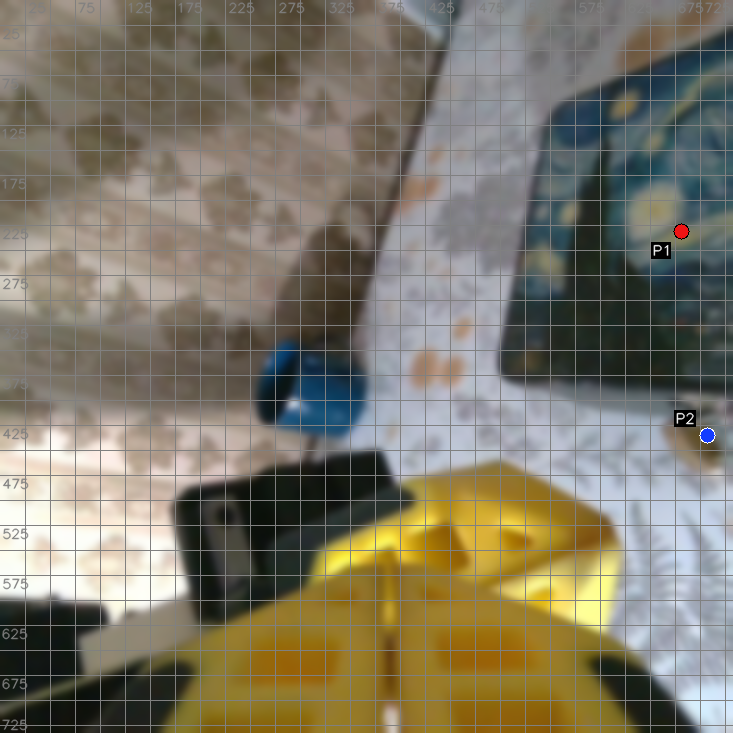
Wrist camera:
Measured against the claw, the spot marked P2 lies right.
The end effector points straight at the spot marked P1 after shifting six inches to the right and zero inches up.
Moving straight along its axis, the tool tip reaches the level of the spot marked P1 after eight inches.
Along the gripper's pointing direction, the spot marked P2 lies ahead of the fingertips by seven inches.
